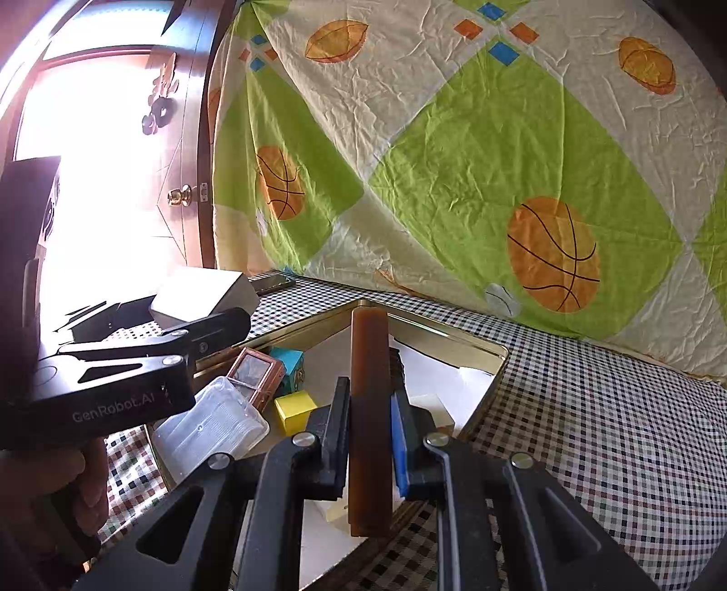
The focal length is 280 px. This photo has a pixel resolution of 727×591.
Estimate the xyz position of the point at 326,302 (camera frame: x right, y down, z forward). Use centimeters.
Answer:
(-6.8, -1.8, 46.5)

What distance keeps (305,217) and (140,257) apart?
104.7cm

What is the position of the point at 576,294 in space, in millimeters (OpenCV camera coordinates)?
(299, -26, 315)

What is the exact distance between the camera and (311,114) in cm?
42.4

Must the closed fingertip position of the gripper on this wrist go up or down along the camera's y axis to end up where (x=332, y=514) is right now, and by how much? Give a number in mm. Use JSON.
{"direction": "down", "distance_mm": 79}

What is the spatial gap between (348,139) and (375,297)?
0.285 metres

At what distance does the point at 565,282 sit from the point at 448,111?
0.970ft

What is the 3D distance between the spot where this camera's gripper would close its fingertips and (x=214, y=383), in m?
0.121

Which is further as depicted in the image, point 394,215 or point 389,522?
point 394,215

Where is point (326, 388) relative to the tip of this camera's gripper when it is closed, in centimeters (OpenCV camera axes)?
(-3.9, 3.5, 12.8)

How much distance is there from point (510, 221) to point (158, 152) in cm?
108.9

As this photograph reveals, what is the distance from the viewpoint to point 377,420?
99 millimetres

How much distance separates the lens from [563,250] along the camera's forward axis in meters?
0.308

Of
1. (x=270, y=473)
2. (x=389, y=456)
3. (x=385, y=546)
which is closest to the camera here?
(x=270, y=473)

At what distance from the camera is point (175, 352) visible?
9.1cm

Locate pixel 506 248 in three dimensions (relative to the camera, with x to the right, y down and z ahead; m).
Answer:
(0.197, -0.090, 0.351)

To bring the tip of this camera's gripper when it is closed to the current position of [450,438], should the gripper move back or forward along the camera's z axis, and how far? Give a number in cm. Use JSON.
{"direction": "back", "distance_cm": 5.2}

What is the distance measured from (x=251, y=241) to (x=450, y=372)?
0.563 meters

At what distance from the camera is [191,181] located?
0.593 meters

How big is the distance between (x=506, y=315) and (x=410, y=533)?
364 mm

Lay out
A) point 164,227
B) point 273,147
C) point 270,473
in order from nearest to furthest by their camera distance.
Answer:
point 270,473 → point 273,147 → point 164,227

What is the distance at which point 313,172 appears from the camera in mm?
466

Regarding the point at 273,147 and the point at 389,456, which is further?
the point at 273,147

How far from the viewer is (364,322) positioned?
12.1cm

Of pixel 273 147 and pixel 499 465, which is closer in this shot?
pixel 499 465

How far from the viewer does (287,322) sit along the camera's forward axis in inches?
15.54

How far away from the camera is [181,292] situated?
0.145 meters
